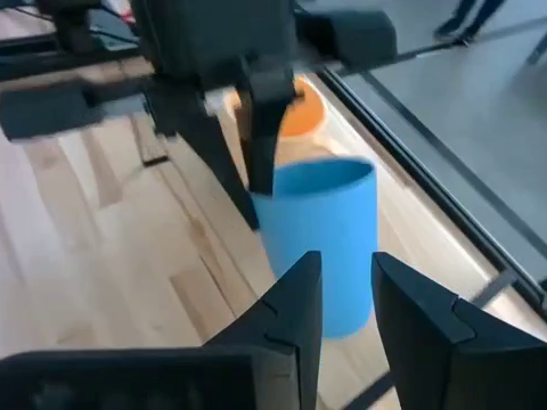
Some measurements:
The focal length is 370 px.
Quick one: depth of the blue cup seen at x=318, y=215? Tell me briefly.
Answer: Approximately 0.193 m.
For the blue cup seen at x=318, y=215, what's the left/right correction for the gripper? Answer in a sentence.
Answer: I'd say 0.012 m to the left.
